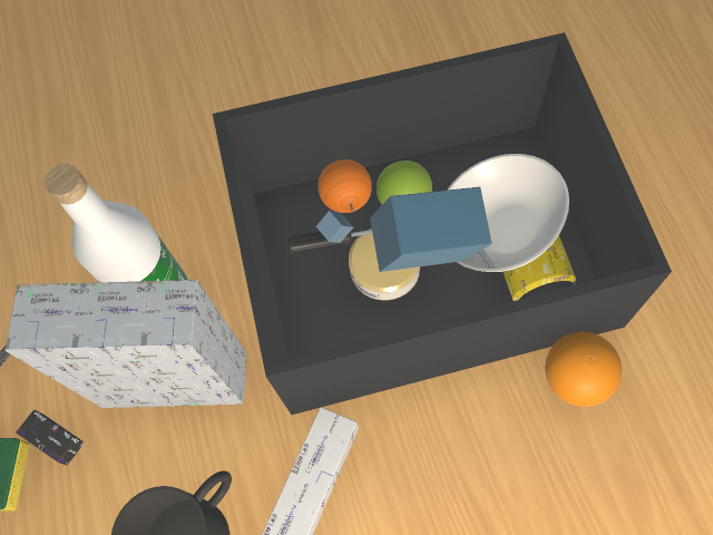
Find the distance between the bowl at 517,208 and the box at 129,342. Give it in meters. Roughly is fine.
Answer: Approximately 0.44 m.
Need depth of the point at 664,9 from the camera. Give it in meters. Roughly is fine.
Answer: Its depth is about 1.05 m.
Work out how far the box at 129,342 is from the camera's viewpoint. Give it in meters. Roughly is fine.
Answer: It's about 0.66 m away.
